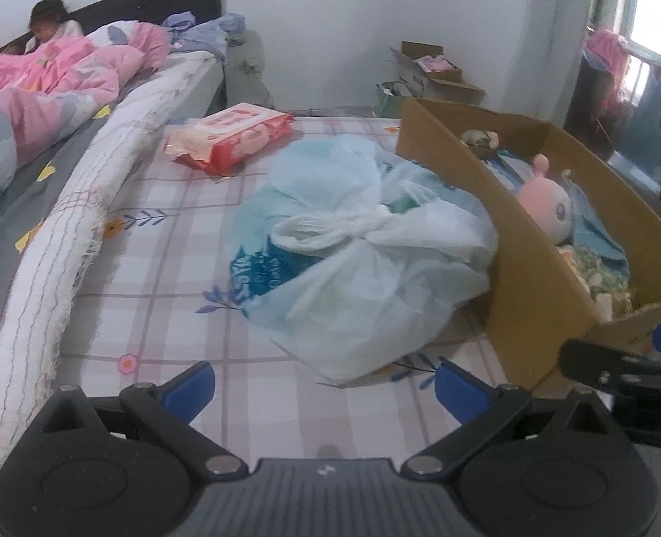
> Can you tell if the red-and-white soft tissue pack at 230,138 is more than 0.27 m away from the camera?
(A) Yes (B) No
A
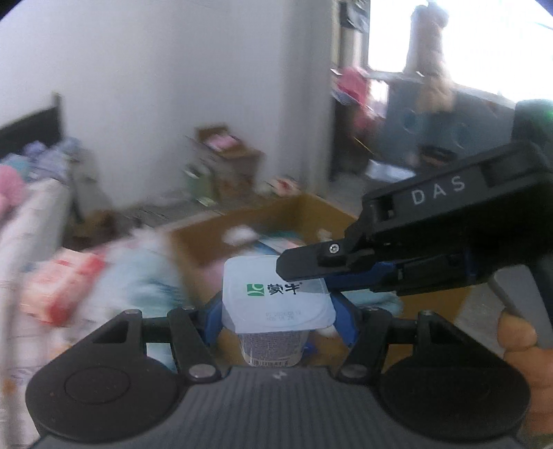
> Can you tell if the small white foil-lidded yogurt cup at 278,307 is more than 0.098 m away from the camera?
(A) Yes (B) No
A
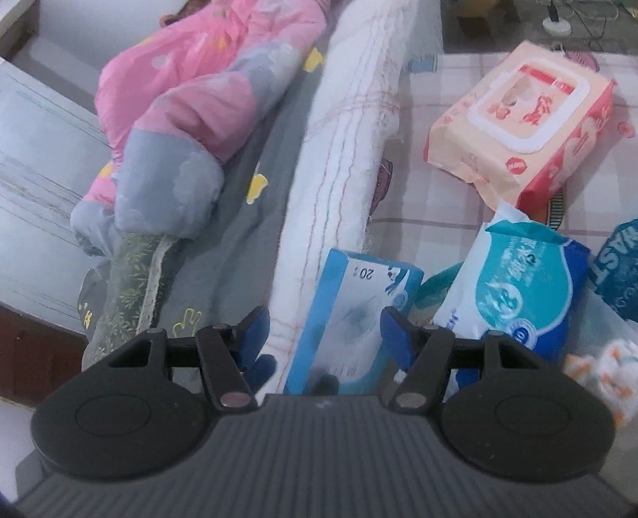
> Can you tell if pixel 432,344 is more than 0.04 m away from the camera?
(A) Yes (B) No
A
